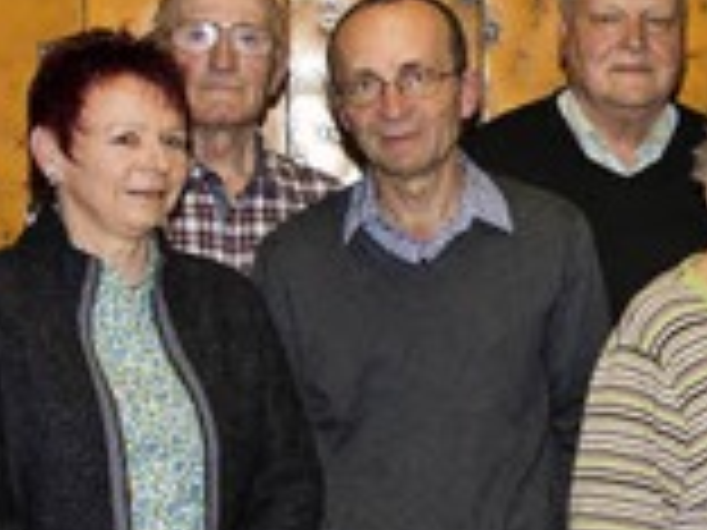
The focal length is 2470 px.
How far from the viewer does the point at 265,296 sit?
10.3ft

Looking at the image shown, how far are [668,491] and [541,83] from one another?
1.93m

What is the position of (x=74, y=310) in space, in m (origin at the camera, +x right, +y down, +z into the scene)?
(-0.31, 0.05, 2.83)

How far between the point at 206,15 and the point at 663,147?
711 mm

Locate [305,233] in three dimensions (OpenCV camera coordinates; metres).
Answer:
(-0.06, -0.04, 3.20)

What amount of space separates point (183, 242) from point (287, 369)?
0.63m

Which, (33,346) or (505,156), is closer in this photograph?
(33,346)

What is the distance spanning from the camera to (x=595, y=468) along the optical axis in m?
2.93

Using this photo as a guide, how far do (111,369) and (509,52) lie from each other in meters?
2.07

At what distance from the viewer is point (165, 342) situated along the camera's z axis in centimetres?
287

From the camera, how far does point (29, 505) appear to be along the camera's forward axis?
2833 millimetres

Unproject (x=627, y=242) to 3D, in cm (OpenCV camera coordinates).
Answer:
(40, -3, 359)

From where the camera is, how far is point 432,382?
3.08m

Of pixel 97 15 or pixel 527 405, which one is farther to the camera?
pixel 97 15

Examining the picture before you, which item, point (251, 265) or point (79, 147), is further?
point (251, 265)

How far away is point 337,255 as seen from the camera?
315 centimetres

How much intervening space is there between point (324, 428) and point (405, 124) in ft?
1.30

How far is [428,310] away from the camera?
3.10 m

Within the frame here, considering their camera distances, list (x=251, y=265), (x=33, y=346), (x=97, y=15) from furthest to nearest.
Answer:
(x=97, y=15) → (x=251, y=265) → (x=33, y=346)

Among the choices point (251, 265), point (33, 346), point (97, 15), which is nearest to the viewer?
point (33, 346)

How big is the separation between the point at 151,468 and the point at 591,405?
532mm

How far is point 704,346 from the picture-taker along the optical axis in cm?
295

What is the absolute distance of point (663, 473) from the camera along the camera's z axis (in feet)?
9.62
